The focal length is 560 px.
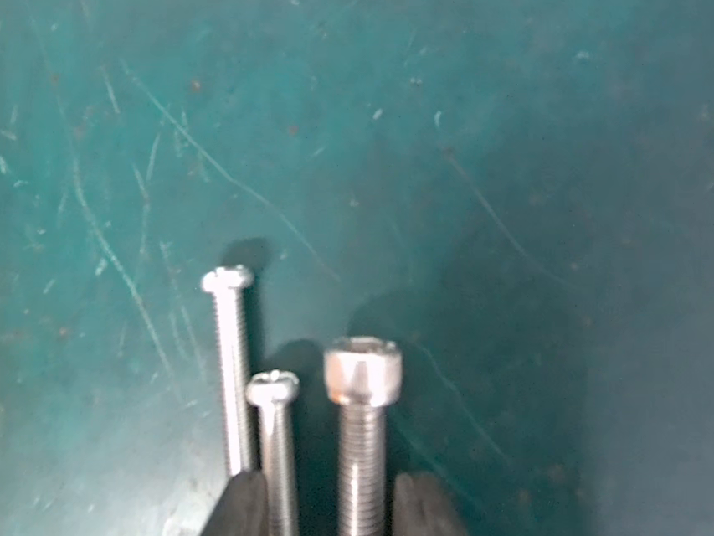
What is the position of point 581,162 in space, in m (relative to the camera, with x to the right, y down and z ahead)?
(0.038, -0.017, 0.100)

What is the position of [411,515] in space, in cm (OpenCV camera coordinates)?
(0.7, 3.3, 8.9)

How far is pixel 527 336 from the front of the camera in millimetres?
102

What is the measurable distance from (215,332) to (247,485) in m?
0.03

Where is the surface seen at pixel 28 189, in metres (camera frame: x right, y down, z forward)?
(-0.070, -0.015, 0.112)

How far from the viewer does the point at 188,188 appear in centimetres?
10.8

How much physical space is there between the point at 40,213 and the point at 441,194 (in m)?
0.08

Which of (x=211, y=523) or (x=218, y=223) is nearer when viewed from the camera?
(x=211, y=523)

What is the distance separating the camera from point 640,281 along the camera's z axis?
99 mm

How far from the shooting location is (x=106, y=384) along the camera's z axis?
0.11 meters

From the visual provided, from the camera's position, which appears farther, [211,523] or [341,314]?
[341,314]

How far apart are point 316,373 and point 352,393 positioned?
1.3cm

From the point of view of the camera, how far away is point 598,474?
10.1 centimetres

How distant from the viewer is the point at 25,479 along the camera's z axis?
114 millimetres

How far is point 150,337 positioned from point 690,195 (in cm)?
9.9

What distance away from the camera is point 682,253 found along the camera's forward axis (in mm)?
98

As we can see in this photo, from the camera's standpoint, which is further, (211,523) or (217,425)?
(217,425)

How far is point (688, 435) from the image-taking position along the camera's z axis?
9.9 centimetres

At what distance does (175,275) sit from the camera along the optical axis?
0.357ft

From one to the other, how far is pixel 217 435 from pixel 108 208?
0.155ft
